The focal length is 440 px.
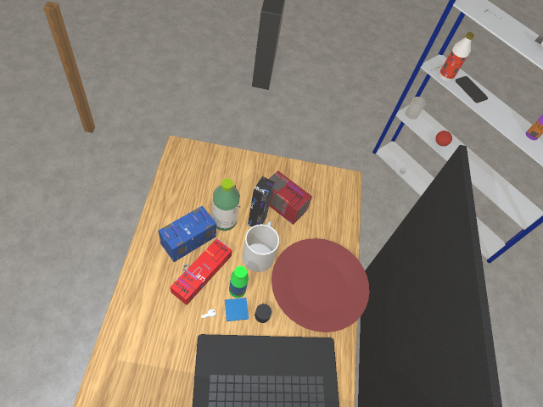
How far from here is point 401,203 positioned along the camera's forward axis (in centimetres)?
230.3

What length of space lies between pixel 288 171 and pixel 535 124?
1081mm

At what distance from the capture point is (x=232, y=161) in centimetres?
136.7

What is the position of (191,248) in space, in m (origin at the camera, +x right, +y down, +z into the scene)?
(-0.212, 0.120, 1.172)

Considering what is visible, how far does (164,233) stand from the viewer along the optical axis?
44.17 inches

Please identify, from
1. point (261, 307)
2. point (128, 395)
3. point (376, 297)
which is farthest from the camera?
point (376, 297)

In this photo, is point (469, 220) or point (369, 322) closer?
point (469, 220)

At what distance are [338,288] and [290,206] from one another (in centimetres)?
25.6

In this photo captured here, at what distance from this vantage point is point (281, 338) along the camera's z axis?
3.552 feet

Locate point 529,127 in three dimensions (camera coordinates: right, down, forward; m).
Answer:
(1.061, -0.313, 1.830)

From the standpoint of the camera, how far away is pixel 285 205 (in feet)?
4.049

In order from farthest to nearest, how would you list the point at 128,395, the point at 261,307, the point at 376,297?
1. the point at 376,297
2. the point at 261,307
3. the point at 128,395

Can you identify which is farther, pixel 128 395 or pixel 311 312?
pixel 311 312

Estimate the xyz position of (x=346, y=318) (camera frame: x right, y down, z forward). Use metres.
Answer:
(0.191, 0.292, 1.129)

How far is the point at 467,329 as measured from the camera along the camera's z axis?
1.040 m

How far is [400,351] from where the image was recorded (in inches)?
55.68

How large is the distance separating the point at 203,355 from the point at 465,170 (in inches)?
33.11

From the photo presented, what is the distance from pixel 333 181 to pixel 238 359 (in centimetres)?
61.0

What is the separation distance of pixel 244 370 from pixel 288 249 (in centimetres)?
33.4

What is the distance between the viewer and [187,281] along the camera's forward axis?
110.1 cm

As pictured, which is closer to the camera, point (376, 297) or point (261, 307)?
point (261, 307)

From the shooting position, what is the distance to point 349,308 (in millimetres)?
1149

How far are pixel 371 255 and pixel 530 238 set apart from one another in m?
0.882
